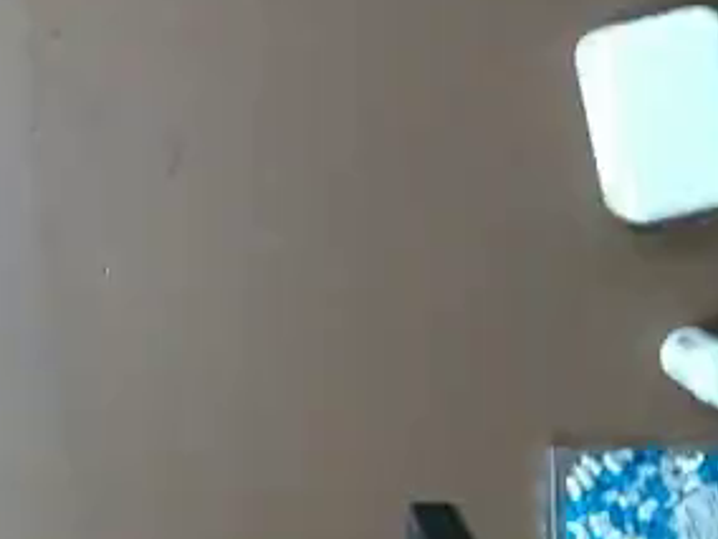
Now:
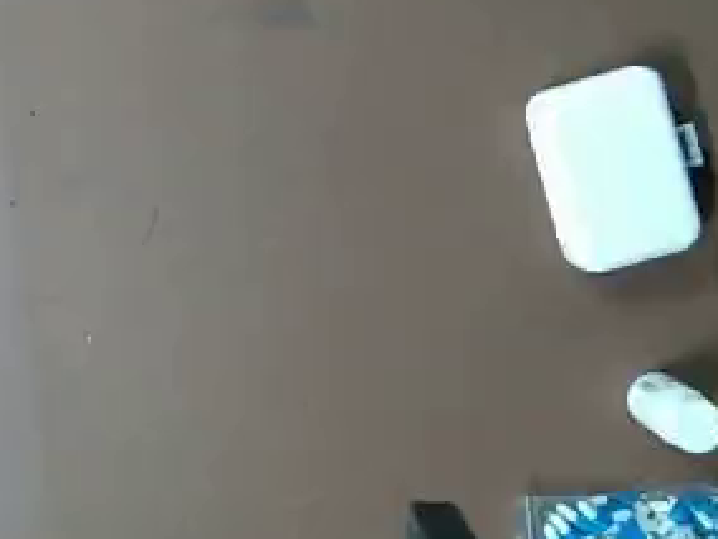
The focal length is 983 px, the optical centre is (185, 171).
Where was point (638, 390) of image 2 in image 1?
[673, 346]
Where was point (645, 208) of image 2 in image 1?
[695, 159]
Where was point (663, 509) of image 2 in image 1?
[690, 467]
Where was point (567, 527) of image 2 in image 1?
[591, 480]
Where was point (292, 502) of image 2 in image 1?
[311, 445]
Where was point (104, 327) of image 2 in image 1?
[125, 260]
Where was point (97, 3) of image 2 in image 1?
out of view
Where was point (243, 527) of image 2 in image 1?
[260, 469]
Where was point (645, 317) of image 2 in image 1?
[686, 271]
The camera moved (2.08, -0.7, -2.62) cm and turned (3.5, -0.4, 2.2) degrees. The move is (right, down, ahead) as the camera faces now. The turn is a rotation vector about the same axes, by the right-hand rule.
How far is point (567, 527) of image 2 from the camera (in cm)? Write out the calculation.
Match in image 1: (591, 480)
Lens distortion: small
Corrected for the turn = (591, 480) rotated by (-3.5, 0.4, -2.2) degrees = (621, 532)
Disparity in x = 621 - 567 = 54 px
Pixels from centre = 621 - 185 = 436 px
Depth = (focal length · move right - pixels from centre · move ahead) / disparity = (983 · 2.08 - 436 · (-2.62)) / 54 = (2044.64 - (-1142.32)) / 54 = 3186.96 / 54 = 59.0 cm
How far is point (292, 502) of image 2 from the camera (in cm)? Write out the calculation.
Match in image 1: (311, 445)
Lens distortion: small
Corrected for the turn = (311, 445) rotated by (-3.5, 0.4, -2.2) degrees = (332, 506)
Disparity in x = 332 - 292 = 40 px
Pixels from centre = 332 - 185 = 147 px
Depth = (focal length · move right - pixels from centre · move ahead) / disparity = (983 · 2.08 - 147 · (-2.62)) / 40 = (2044.64 - (-385.14)) / 40 = 2429.78 / 40 = 60.7 cm
